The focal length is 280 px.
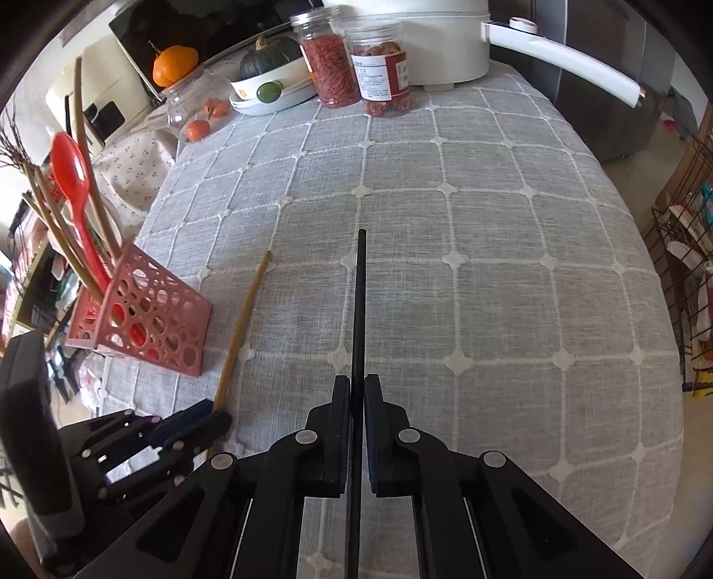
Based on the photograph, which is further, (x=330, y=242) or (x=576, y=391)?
(x=330, y=242)

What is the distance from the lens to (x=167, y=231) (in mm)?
266

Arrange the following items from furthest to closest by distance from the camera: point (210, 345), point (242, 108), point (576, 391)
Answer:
point (242, 108) → point (210, 345) → point (576, 391)

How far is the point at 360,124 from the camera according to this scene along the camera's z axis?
0.25 m

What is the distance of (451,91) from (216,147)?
1.100 ft

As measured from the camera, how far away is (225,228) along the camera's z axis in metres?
0.24

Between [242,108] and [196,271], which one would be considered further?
[242,108]

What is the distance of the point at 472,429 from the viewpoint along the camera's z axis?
0.14m

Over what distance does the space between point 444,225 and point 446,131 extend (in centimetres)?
12.9

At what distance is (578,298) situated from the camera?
0.474 ft

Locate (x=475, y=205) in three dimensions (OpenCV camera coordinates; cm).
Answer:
(9.1, -8.3, 18.8)

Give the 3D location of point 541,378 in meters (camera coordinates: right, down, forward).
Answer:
(0.110, 0.039, 0.135)

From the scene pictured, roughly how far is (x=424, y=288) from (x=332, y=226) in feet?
0.29

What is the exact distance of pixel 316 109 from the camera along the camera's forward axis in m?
0.29

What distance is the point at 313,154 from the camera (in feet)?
0.82

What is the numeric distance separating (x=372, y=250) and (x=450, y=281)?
0.06 metres

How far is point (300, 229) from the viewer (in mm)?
215
